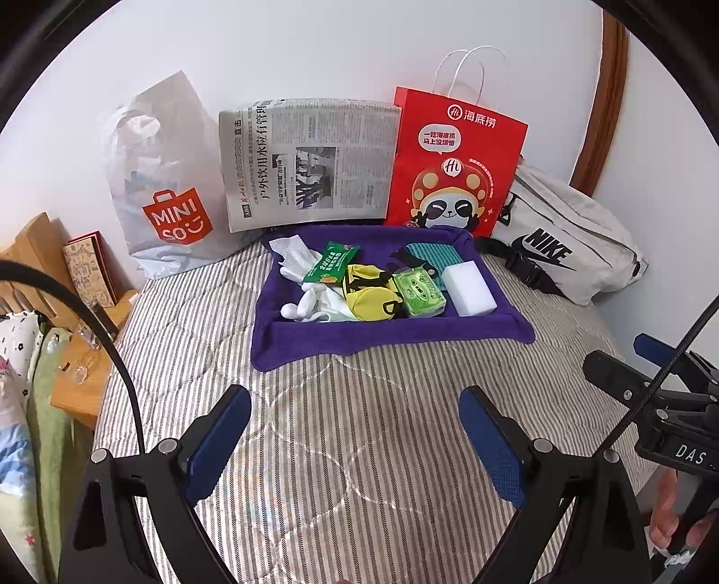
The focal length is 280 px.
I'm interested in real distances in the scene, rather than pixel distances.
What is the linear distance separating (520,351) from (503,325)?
0.053 metres

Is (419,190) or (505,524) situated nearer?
(505,524)

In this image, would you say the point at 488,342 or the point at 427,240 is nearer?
the point at 488,342

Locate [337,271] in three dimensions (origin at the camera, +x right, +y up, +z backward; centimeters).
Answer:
(-2.5, 5.6, -37.3)

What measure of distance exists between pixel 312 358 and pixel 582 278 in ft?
1.668

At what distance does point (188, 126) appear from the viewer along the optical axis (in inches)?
8.80

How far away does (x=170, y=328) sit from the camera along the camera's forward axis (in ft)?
1.076

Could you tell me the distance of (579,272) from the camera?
0.394 m

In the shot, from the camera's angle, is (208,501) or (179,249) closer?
(208,501)

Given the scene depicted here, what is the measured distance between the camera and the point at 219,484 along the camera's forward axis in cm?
21.1

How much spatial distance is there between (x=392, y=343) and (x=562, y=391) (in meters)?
0.267

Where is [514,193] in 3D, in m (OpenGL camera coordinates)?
(0.305, 0.226, -0.429)

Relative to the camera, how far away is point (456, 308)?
1.224 ft

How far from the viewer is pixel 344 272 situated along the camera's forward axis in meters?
0.370

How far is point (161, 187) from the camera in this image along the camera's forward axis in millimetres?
256

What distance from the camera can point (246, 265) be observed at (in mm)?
420

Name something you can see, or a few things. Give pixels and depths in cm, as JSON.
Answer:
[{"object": "crumpled white tissue", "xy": [292, 255], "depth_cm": 37.8}, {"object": "green sachet", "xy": [330, 263], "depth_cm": 39.6}, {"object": "teal striped cloth", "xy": [431, 254], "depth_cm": 43.9}, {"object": "purple towel", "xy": [390, 334], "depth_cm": 32.6}, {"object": "white soft toy", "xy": [310, 305], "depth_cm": 31.7}, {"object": "white sponge block", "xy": [468, 287], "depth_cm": 36.0}]

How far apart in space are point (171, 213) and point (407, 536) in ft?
1.531
